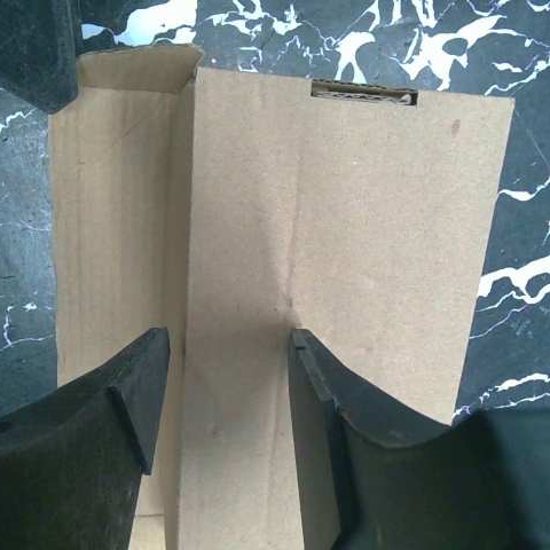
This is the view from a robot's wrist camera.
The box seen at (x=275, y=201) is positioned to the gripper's right.
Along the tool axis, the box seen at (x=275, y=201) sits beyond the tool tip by 2.3 cm.
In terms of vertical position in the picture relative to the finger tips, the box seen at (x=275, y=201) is further up.
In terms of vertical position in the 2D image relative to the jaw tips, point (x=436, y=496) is further down.
